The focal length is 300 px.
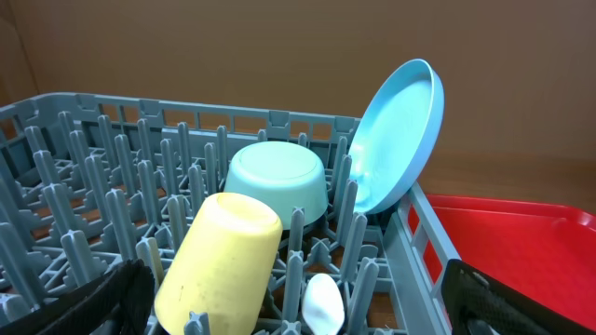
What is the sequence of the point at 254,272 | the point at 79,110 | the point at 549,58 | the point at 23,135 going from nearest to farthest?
the point at 254,272
the point at 23,135
the point at 79,110
the point at 549,58

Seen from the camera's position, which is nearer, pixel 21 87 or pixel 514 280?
pixel 514 280

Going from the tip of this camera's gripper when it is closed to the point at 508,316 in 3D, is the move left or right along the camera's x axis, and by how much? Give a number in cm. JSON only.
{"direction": "right", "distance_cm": 4.7}

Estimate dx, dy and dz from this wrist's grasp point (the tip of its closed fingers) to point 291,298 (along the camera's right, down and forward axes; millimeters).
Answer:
(-4, 62, 127)

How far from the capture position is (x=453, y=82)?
1.822 feet

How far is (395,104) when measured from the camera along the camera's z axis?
0.374 meters

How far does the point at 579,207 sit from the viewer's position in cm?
45.4

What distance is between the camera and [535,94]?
55.7 cm

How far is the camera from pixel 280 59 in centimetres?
55.5

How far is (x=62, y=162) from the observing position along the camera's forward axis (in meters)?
0.437

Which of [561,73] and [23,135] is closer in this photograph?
[23,135]

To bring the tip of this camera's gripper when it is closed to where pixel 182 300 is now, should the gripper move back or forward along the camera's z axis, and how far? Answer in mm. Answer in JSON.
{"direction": "forward", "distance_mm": 83}

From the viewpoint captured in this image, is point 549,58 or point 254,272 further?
point 549,58

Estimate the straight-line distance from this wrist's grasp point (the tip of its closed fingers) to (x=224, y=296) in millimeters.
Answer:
107

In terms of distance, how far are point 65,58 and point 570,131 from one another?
994 millimetres

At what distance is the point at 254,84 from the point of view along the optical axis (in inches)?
22.88

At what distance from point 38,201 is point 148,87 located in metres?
0.305

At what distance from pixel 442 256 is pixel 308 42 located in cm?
44.0

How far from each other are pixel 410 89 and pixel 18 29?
69.7 cm

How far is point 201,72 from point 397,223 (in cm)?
46.0

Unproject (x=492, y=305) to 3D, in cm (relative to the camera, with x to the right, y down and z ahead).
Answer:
(4.6, 3.3, 7.1)

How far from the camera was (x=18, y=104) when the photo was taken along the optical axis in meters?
0.393

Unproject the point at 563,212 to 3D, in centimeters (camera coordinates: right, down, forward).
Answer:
(37.5, 6.2, 42.1)

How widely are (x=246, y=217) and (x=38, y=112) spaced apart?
1.351ft

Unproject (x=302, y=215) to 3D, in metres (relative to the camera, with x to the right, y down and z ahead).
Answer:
(0.003, 0.039, 0.251)

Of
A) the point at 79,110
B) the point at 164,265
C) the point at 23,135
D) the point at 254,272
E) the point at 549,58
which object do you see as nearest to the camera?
the point at 254,272

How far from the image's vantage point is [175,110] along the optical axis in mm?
442
